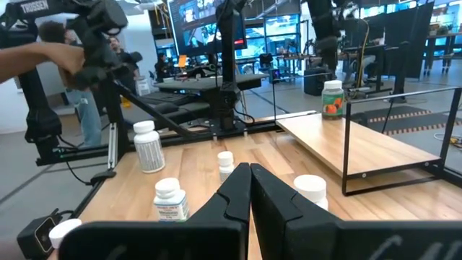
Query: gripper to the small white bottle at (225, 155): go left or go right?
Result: left
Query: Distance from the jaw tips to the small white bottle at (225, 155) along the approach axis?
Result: about 36.3 centimeters
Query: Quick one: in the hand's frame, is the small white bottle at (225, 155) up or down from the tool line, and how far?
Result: down: 17.2 centimeters
